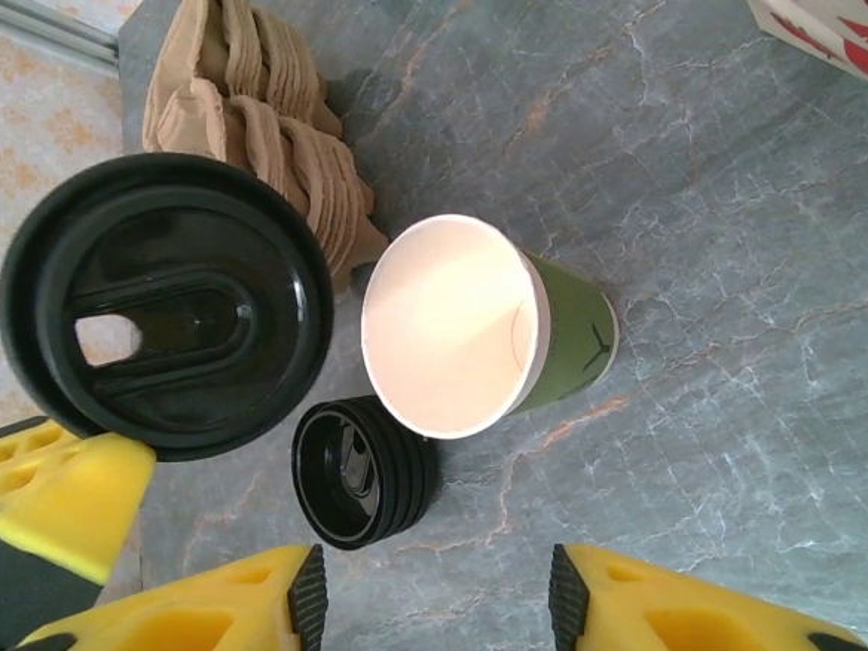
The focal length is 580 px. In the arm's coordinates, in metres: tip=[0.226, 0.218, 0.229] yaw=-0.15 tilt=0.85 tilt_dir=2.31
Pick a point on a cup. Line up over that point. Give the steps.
Cup: pixel (480, 333)
Going straight down, the gripper lands at: (761, 447)
Gap right in the image ≈ -0.123 m
Gap up in the image ≈ 0.054 m
Image right, in the arm's axes = (cos(yaw), sin(yaw)) = (cos(-0.15), sin(-0.15)) = (0.989, -0.149)
Image up, in the arm's axes = (-sin(yaw), cos(yaw)) = (0.149, 0.989)
Move = gap right × image right + gap up × image up = -0.123 × (0.989, -0.149) + 0.054 × (0.149, 0.989) = (-0.114, 0.072) m
Target = tip + move = (0.226, 0.218) + (-0.114, 0.072) = (0.112, 0.290) m
Length of the move = √((-0.114)² + 0.072²) = 0.135 m
Lined up to begin with (within 0.02 m)? 0.135 ≥ 0.02, so no
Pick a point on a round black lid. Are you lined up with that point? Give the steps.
Round black lid: pixel (177, 244)
Going straight down, the gripper lands at: (761, 447)
Gap right in the image ≈ -0.096 m
Gap up in the image ≈ 0.067 m
Image right, in the arm's axes = (cos(yaw), sin(yaw)) = (cos(-0.15), sin(-0.15)) = (0.989, -0.149)
Image up, in the arm's axes = (-sin(yaw), cos(yaw)) = (0.149, 0.989)
Move = gap right × image right + gap up × image up = -0.096 × (0.989, -0.149) + 0.067 × (0.149, 0.989) = (-0.085, 0.081) m
Target = tip + move = (0.226, 0.218) + (-0.085, 0.081) = (0.141, 0.299) m
Length of the move = √((-0.085)² + 0.081²) = 0.117 m
Lined up (within 0.02 m)? 0.117 ≥ 0.02, so no
